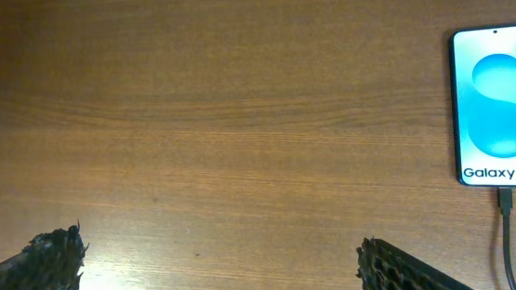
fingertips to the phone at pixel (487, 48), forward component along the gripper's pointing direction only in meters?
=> roughly 0.244 m
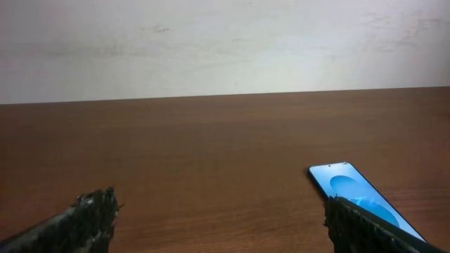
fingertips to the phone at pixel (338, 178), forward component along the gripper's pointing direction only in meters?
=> roughly 0.202 m
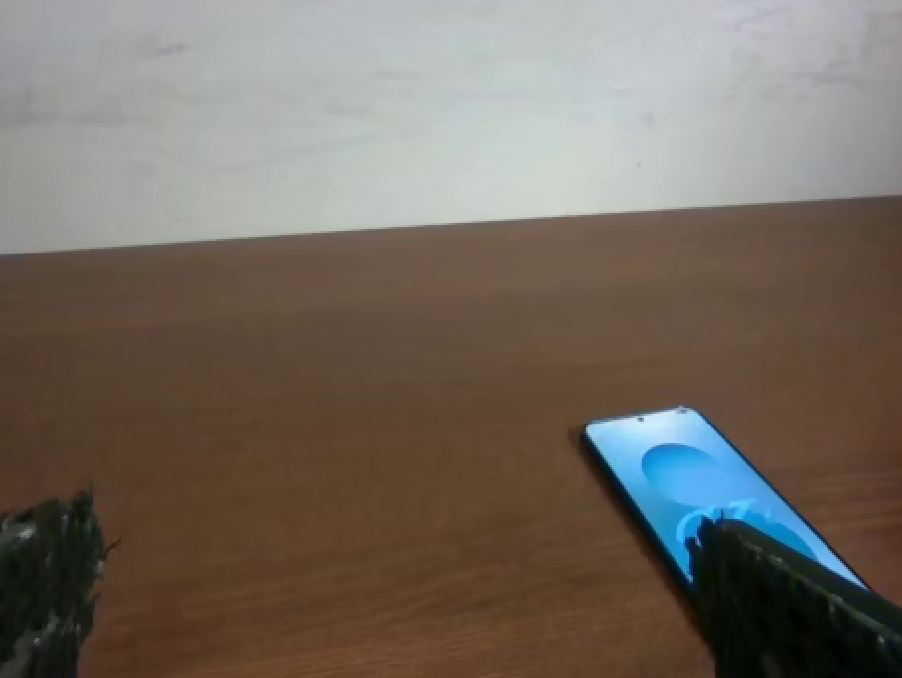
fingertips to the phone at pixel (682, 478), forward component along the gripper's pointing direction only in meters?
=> roughly 0.195 m
